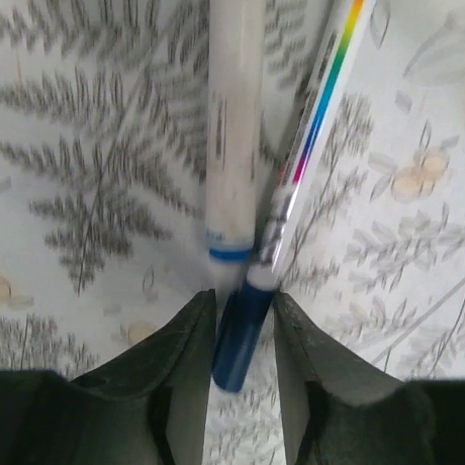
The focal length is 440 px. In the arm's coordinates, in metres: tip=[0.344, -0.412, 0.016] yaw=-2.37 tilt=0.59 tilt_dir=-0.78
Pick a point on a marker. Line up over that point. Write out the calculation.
Marker: at (224, 161)
Spot straight below the gripper: (243, 301)
Offset right in the image ≈ -0.005 m
Offset up in the image ≈ 0.048 m
Image right, in the arm's axes = (cos(yaw), sin(yaw)) = (cos(-2.37), sin(-2.37)) = (-0.717, -0.697)
Image up, in the arm's axes = (-sin(yaw), cos(yaw)) = (0.697, -0.717)
Move = offset right × image right + offset up × image up = -0.005 × (-0.717, -0.697) + 0.048 × (0.697, -0.717) = (0.037, -0.031) m
Goal = tip + move = (0.344, -0.412) + (0.037, -0.031) = (0.381, -0.443) m
Length of the move = √(0.037² + (-0.031)²) = 0.048 m
Lined up to begin with (within 0.02 m)? 0.048 ≥ 0.02, so no
